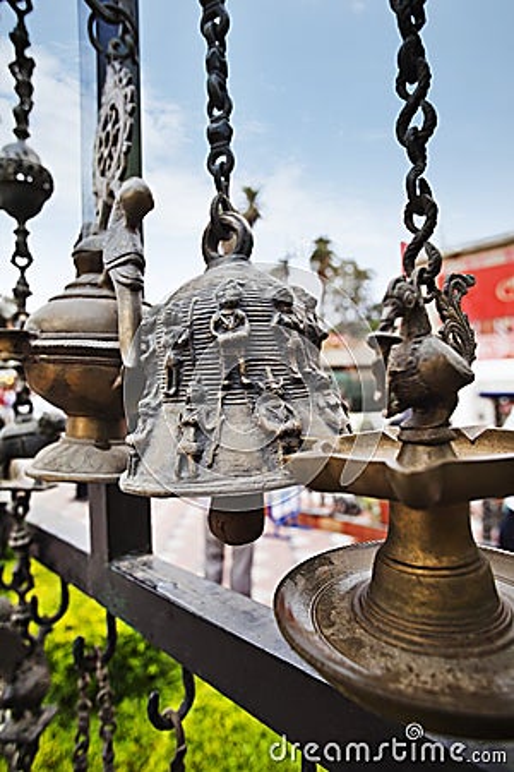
Give me the depth of the bell crown loop. Use meters. Leave out the unit. 0.440
Give me a length estimate for the antique brass bell at x=227, y=383. Use meters. Leave out the unit. 0.180
Set the gripper width for the bell crown loop: how wide is it? Use meters. Leave out the unit. 0.031
Tell me the width of the carved figure on bell at x=232, y=333 in the real world. Use meters. Leave out the unit. 0.021
Which would measure longer end to end, the brass oil lamp at x=88, y=354 or the carved figure on bell at x=232, y=333? brass oil lamp
Looking at this photo, what's the depth of the brass oil lamp at x=88, y=354? Use meters. Leave out the unit. 0.531
